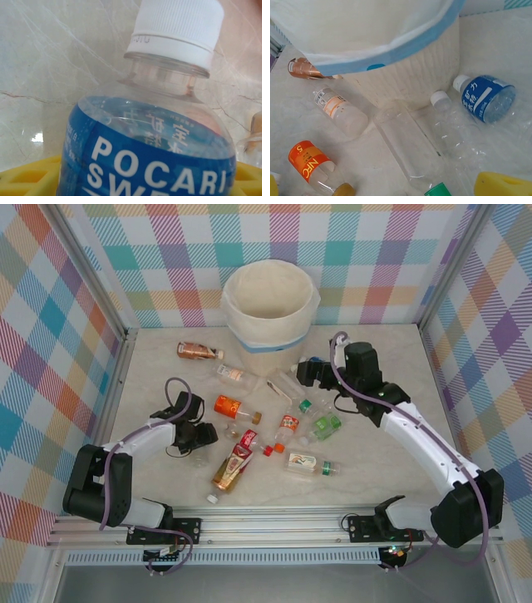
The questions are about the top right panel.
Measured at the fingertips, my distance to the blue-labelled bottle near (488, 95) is 0.254 m.
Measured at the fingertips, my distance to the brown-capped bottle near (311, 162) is 0.303 m.
